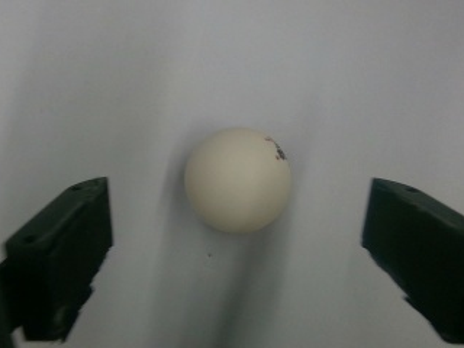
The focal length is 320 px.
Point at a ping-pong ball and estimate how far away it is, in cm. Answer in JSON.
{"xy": [237, 170], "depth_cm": 11.1}
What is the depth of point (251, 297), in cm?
14.6
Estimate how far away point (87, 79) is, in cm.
15.8
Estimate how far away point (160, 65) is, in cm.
15.8
